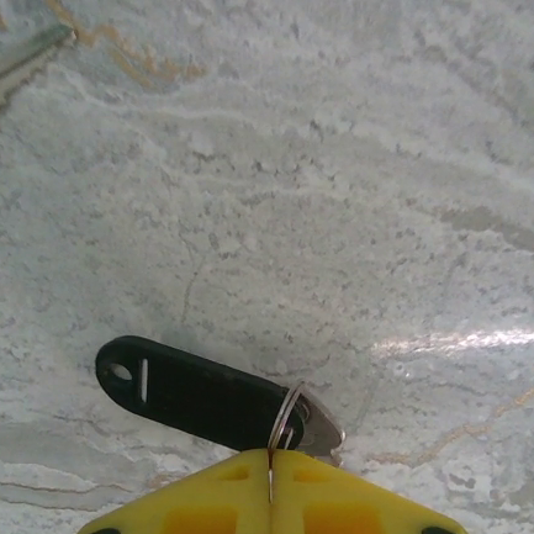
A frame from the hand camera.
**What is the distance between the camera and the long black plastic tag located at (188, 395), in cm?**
Around 10.8 cm.

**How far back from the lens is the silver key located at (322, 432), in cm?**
Around 11.4 cm.

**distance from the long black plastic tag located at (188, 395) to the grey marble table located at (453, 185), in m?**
Just about 0.073 m.

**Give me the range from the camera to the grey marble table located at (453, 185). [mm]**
Estimated at 101 mm.

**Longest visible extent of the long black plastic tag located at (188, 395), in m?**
It's 0.042 m long.

